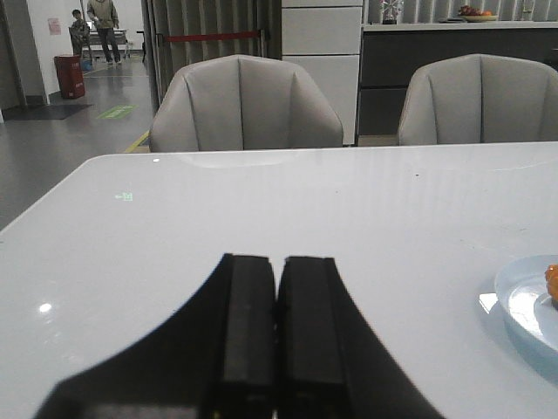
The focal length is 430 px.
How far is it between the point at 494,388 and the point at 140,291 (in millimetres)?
325

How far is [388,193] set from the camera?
66.9 cm

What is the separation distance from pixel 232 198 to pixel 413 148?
1.411 ft

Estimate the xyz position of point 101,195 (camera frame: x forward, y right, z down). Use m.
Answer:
(0.681, -0.282, 0.008)

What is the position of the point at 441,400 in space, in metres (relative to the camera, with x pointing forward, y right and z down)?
(0.309, 0.116, 0.150)

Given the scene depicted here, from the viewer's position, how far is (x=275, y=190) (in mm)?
689

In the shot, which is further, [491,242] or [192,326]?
[491,242]

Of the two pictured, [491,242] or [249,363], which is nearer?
[249,363]

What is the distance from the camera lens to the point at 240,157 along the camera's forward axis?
85.2 centimetres

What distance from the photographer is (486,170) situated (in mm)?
760

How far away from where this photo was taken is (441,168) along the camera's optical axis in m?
0.773

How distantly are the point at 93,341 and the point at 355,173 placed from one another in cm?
51.4

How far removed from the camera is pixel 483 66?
1.080 m

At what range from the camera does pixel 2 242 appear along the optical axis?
54.0 cm

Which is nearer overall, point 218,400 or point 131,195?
point 218,400

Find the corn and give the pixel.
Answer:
(553, 284)

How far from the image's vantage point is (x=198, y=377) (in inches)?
2.67

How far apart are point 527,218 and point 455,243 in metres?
0.137

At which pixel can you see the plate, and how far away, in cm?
[528,302], 41.2 cm
